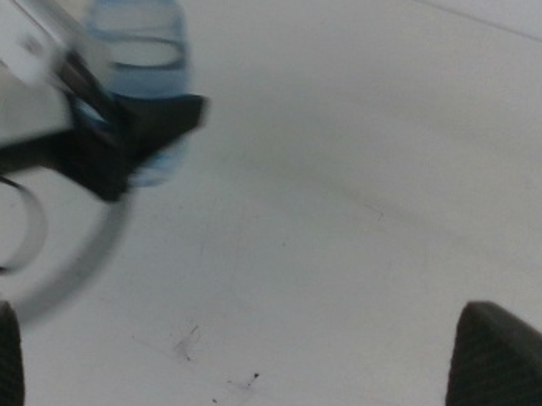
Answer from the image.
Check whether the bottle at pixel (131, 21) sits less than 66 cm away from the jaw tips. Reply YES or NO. YES.
